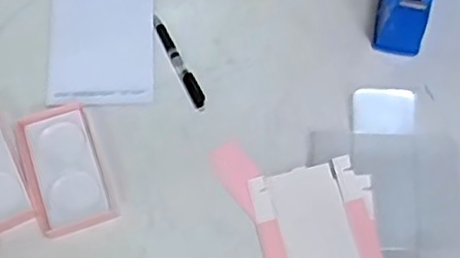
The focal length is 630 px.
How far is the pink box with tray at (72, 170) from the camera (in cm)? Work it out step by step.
Opposite edges: (45, 110), (82, 229)
True span ≈ 14.6 cm
Span in the image = √((82 − 45)² + (229 − 110)²) = 125 px
Depth = focal length × true span ÷ span in the image = 630 × 14.6 ÷ 125 = 73.6 cm
